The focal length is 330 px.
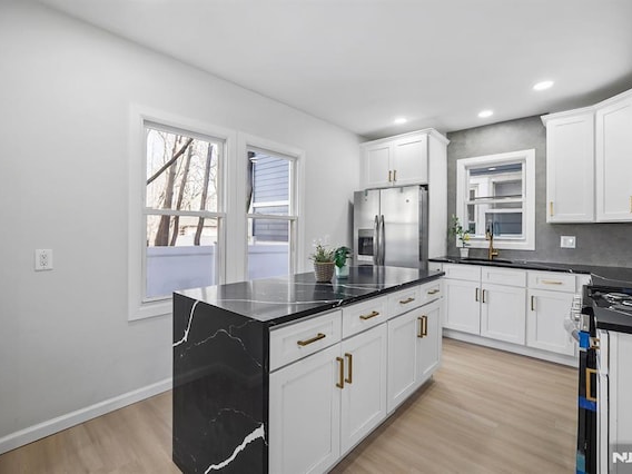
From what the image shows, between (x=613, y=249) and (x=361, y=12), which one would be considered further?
(x=613, y=249)

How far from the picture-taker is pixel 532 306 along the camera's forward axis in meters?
3.23

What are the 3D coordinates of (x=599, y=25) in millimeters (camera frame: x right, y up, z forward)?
(1867, 1397, 2117)

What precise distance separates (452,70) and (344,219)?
7.17ft

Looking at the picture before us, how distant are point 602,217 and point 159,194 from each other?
398 cm

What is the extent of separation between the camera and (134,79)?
2.45 m

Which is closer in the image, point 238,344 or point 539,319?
point 238,344

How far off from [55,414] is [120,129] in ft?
6.32

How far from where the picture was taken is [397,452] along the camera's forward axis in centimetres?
188

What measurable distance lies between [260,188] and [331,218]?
1082 mm

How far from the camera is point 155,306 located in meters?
2.57

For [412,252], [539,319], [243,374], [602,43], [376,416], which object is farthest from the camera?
[412,252]

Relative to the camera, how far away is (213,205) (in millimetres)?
3038

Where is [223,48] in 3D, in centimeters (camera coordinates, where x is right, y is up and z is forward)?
(-71, 144, 252)

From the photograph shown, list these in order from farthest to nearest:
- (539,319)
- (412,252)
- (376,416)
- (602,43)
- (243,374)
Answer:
(412,252), (539,319), (602,43), (376,416), (243,374)

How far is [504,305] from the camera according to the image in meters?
3.41

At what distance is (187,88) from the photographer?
2.75 m

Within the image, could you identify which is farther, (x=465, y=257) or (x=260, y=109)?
(x=465, y=257)

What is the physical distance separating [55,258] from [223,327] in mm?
1422

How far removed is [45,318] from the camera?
6.80 feet

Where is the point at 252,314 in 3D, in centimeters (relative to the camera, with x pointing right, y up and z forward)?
(-27, -32, 138)

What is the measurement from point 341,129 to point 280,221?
5.22 ft

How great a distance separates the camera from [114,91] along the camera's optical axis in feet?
7.73
